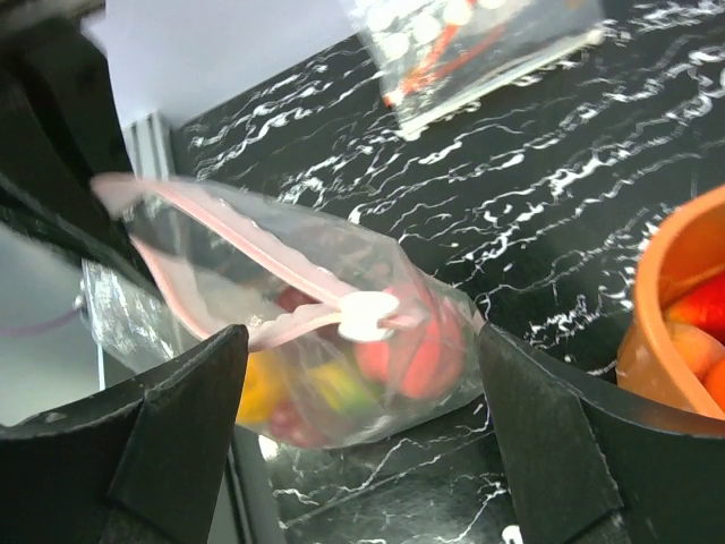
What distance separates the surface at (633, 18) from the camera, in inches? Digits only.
21.2
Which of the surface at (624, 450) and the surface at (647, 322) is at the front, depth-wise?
surface at (624, 450)
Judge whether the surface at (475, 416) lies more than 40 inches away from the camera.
nope
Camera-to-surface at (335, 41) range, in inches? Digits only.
26.6
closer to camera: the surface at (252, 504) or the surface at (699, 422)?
surface at (699, 422)
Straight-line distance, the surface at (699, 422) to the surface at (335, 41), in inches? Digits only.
28.5
